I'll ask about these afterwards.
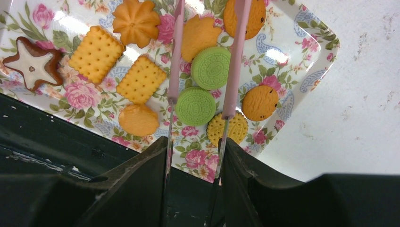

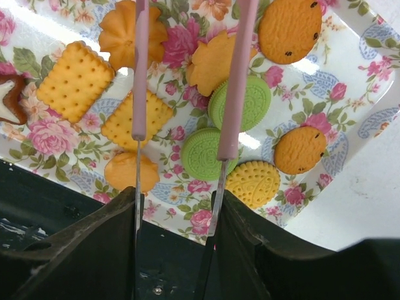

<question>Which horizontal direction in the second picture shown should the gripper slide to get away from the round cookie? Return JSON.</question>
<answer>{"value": "left"}</answer>
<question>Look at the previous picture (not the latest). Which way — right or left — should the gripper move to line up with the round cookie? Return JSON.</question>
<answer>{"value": "right"}</answer>
